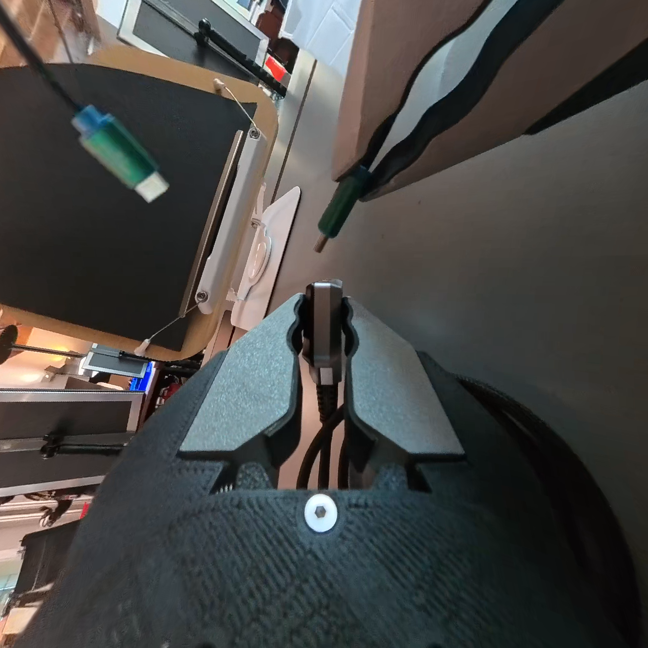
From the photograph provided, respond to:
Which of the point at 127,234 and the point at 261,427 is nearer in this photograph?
the point at 261,427

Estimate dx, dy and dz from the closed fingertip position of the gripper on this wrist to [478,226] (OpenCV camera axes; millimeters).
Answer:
(87, -39, 0)

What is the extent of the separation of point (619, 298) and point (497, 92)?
0.274 feet

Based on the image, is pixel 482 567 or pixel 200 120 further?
pixel 200 120

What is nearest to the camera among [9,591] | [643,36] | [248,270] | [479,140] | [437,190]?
[643,36]

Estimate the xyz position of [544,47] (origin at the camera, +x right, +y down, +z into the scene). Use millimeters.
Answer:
(58, -73, 71)

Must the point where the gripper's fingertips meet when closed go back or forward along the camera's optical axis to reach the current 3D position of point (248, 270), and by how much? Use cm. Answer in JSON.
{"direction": "forward", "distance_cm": 32.0}

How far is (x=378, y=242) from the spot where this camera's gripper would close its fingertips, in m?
0.10

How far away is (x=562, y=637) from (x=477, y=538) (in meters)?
0.01

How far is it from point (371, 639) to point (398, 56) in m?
0.13

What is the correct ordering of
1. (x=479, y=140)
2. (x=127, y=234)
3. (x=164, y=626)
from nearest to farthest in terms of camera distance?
(x=164, y=626) → (x=479, y=140) → (x=127, y=234)

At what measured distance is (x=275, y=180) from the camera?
20.69 inches

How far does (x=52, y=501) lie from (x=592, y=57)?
11.511 ft

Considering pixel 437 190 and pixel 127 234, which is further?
pixel 127 234

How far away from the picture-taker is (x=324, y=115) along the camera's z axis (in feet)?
1.32

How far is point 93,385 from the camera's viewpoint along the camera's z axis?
243.1 centimetres

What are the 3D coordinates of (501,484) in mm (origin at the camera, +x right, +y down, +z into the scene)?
(38, 34, 58)

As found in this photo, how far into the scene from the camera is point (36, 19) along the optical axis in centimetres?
414.3

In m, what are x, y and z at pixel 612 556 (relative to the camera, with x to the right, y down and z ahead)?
(0.088, 0.071, 0.083)

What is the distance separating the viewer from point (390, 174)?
0.11 metres

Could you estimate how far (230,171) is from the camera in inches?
11.75

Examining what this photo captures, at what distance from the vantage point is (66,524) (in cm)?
116.7

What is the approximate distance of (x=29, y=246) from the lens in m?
0.30

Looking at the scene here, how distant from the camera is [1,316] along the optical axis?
15.228 ft

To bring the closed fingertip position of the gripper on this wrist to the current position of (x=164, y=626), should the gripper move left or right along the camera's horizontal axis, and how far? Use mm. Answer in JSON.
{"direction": "left", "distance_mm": 22}

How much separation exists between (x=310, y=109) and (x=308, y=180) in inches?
7.22

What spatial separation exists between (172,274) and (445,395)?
0.979 feet
